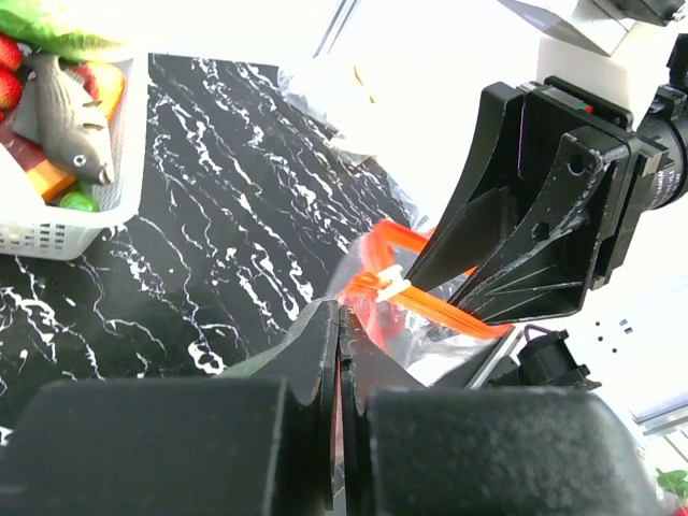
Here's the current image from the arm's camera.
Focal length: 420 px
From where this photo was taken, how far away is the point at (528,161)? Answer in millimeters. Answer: 212 mm
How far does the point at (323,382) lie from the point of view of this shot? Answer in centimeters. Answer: 8.2 cm
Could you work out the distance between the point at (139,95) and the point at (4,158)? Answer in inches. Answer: 6.1 in
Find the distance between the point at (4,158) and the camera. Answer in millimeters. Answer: 349 mm
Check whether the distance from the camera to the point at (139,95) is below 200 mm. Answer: no
